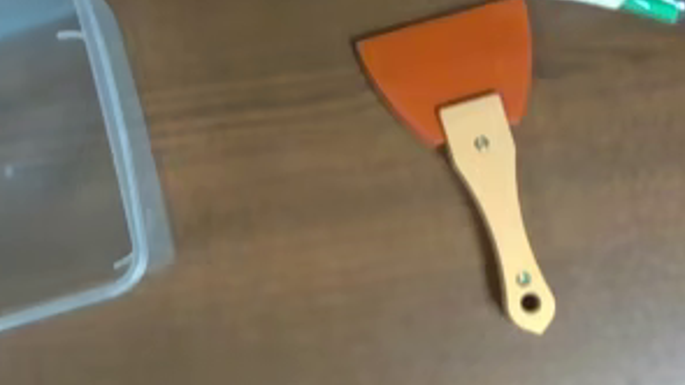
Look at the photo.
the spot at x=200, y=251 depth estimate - 43 centimetres
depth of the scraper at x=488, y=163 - 42 centimetres
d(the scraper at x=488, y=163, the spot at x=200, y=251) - 17 centimetres
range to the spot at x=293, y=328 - 43 centimetres
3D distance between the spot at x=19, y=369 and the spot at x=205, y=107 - 19 centimetres
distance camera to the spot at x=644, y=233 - 43 centimetres
